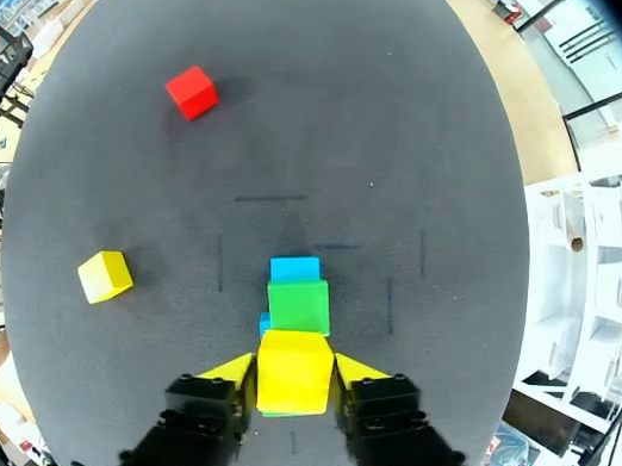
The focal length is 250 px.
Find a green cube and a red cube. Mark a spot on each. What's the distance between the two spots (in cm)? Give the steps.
Green cube: at (298, 303), depth ≈ 12.5 cm
Red cube: at (192, 89), depth ≈ 14.1 cm
Gap in the image plane ≈ 17.1 cm
Depth gap = 14.1 − 12.5 = 1.6 cm
Distance = √(gap in the image plane² + depth gap²) = √(17.1² + 1.6²) = 17.2 cm
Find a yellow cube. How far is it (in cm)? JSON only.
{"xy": [105, 274], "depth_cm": 13.7}
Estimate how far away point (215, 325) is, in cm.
17.6
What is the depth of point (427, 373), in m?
0.198
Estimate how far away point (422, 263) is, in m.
0.193
